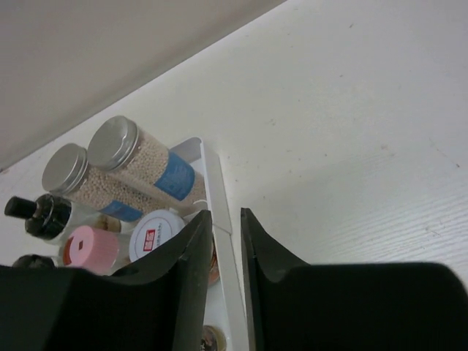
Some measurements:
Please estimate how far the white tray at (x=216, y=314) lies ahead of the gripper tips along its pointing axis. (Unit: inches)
0.2 in.
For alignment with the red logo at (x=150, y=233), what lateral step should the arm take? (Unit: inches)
Left 3.0 in.
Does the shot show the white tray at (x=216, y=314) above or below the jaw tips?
Below.
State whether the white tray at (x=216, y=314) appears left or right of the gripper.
Left.
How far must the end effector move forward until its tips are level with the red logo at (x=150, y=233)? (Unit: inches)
2.1 in.
